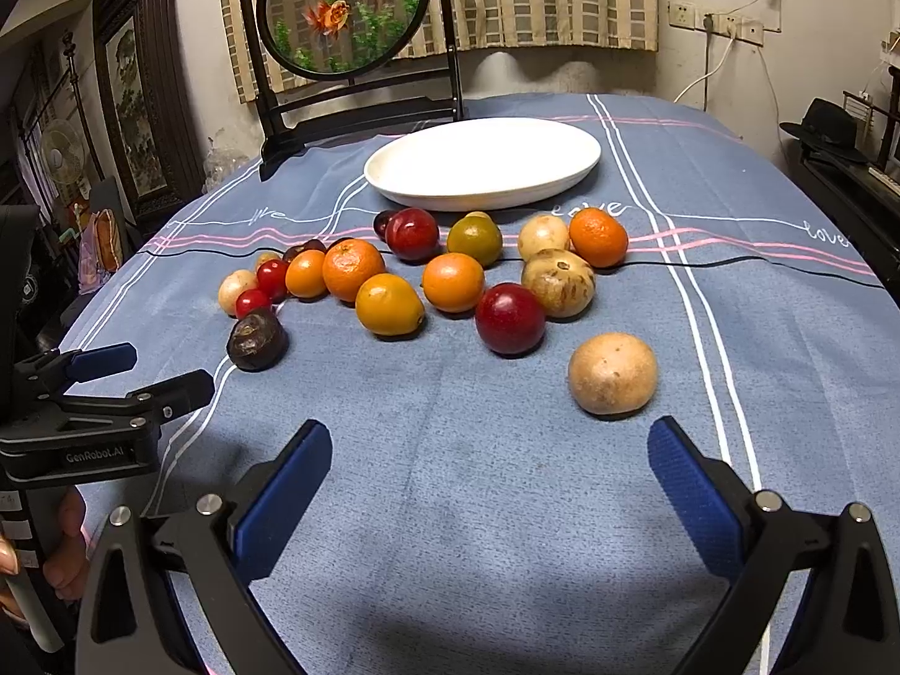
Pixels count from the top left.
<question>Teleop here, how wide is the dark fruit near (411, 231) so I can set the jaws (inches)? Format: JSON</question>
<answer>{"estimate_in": 1.6}</answer>
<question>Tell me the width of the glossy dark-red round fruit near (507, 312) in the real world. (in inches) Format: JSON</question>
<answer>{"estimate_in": 1.4}</answer>
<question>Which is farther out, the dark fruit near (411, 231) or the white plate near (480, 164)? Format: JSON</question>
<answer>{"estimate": "white plate"}</answer>
